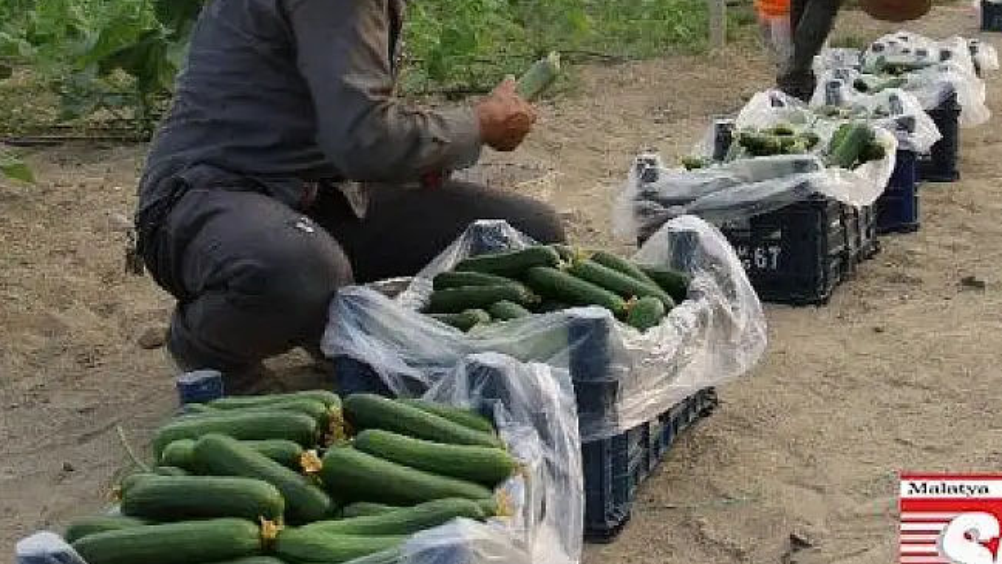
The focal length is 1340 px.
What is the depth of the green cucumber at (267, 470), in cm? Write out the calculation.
Endpoints: (197, 440), (328, 517)
Physical size ≈ 29.6 cm
Size in the image = √((328 − 197)² + (517 − 440)²) = 152 px
Distance = focal length × physical size / size in the image = 1340 × 29.6 / 152 = 260.9 cm
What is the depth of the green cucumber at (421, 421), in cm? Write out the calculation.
Endpoints: (342, 412), (490, 429)
Physical size ≈ 32.0 cm
Size in the image = √((490 − 342)² + (429 − 412)²) = 149 px
Distance = focal length × physical size / size in the image = 1340 × 32.0 / 149 = 287.8 cm
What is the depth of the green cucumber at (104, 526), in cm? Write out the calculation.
Endpoints: (65, 540), (140, 520)
Physical size ≈ 14.5 cm
Size in the image = √((140 − 65)² + (540 − 520)²) = 78 px
Distance = focal length × physical size / size in the image = 1340 × 14.5 / 78 = 249.1 cm
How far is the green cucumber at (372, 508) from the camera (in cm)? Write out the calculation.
Endpoints: (339, 513), (399, 508)
Physical size ≈ 11.6 cm
Size in the image = √((399 − 339)² + (513 − 508)²) = 60 px
Distance = focal length × physical size / size in the image = 1340 × 11.6 / 60 = 259.1 cm
